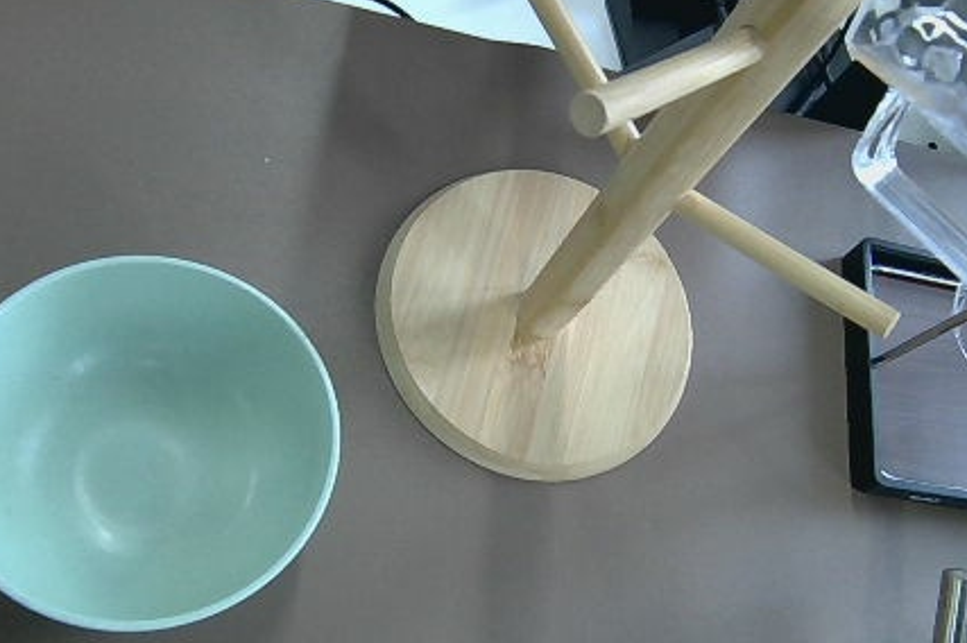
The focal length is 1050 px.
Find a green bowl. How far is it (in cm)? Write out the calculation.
Position in the image: (134, 442)
Endpoints: (132, 256), (132, 632)
Size in pixels = 632 − 256 = 376 px
Real size ≈ 13.3 cm
Depth = focal length × real size / size in pixels = 1050 × 13.3 / 376 = 37.1 cm
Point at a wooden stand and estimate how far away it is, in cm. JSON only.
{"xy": [535, 324], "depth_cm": 45.4}
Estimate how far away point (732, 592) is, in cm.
46.5
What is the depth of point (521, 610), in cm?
43.5
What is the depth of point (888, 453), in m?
0.51
